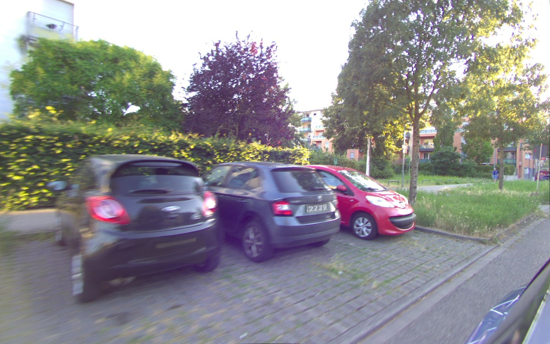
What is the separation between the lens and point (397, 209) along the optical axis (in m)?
5.79

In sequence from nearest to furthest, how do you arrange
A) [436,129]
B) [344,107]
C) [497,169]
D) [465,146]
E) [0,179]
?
[0,179]
[344,107]
[497,169]
[465,146]
[436,129]

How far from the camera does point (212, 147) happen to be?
33.0 ft

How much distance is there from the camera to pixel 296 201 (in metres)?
4.08

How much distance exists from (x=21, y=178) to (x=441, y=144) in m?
56.1

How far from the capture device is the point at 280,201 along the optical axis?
416cm

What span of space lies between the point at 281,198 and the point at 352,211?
265 cm

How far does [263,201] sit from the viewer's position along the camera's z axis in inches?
168

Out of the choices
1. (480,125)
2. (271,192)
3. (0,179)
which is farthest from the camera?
(480,125)

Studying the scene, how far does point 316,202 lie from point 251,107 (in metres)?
9.45

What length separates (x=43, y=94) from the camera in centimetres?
1138

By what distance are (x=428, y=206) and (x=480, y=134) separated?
13241 mm

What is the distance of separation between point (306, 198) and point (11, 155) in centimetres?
702

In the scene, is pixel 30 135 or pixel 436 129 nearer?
pixel 30 135

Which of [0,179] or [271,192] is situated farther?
[0,179]

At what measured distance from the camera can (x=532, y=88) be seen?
679 inches

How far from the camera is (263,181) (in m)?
4.39

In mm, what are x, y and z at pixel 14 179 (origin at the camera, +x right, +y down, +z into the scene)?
(-6007, 243, 6650)

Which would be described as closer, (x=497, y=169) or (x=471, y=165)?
(x=497, y=169)

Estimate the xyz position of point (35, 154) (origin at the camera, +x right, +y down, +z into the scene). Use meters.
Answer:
(-5.76, -0.34, 6.95)

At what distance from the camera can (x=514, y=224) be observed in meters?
7.41

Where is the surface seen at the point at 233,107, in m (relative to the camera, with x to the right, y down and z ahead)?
(-1.89, -2.91, 14.07)

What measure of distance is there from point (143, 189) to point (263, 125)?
426 inches
